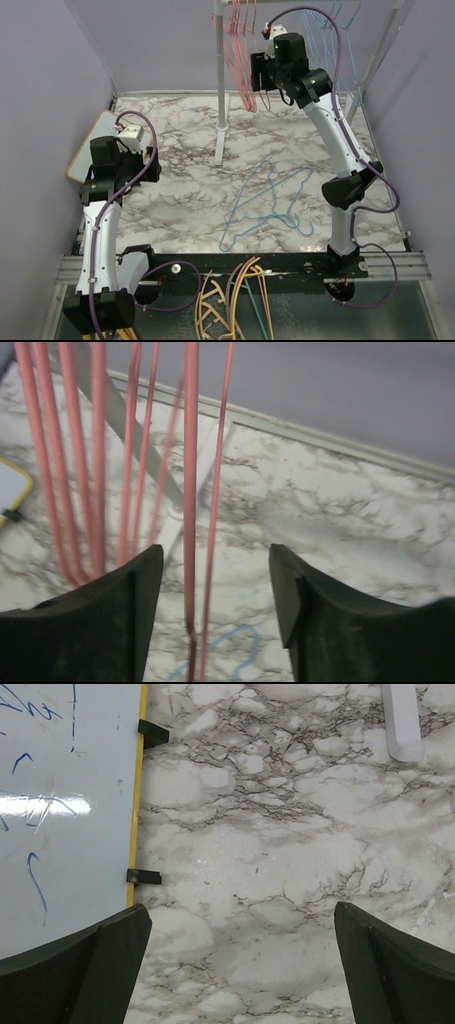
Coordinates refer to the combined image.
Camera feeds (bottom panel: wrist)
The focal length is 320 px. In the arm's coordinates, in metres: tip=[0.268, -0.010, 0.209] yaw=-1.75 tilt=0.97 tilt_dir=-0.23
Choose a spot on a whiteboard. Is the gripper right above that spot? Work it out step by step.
Whiteboard: pixel (58, 808)
Spot straight below the gripper: (236, 903)
Gap right in the picture ≈ -0.154 m
Gap up in the picture ≈ 0.084 m
Picture right, in the arm's axes = (cos(yaw), sin(yaw)) = (cos(-1.75), sin(-1.75)) = (-0.178, -0.984)
Picture up, in the arm's axes = (-sin(yaw), cos(yaw)) = (0.984, -0.178)
Move = gap right · picture right + gap up · picture up = -0.154 · (-0.178, -0.984) + 0.084 · (0.984, -0.178) = (0.110, 0.137) m
Goal = tip + move = (0.268, -0.010) + (0.110, 0.137) = (0.378, 0.127) m
Length of the move = √(0.110² + 0.137²) = 0.176 m
Lined up (within 0.02 m)? 0.176 ≥ 0.02, so no
